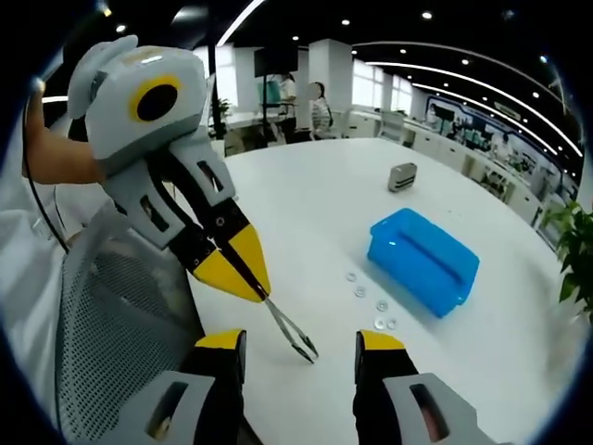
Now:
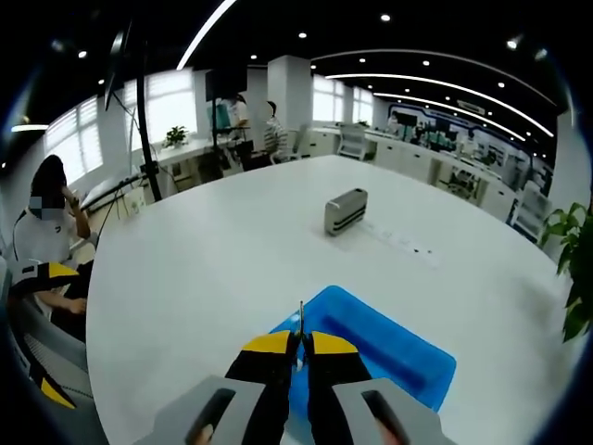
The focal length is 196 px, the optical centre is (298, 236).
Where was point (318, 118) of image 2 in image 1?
[357, 102]
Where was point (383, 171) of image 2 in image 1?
[424, 156]
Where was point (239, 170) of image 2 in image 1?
[283, 143]
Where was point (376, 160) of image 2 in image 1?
[415, 149]
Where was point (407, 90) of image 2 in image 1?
[446, 85]
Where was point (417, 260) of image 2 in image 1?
[450, 217]
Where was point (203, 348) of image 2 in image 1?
[319, 244]
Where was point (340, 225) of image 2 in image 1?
[400, 184]
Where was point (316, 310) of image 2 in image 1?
[398, 221]
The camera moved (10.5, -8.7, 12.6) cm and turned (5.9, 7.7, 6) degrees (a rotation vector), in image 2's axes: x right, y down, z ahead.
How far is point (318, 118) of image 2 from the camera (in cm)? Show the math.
Same point in image 1: (357, 102)
Lens distortion: too large to triangulate
Estimated depth ≈ 498.9 cm
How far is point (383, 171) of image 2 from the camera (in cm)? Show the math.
Same point in image 1: (424, 156)
Lens distortion: too large to triangulate
Estimated depth ≈ 81.4 cm
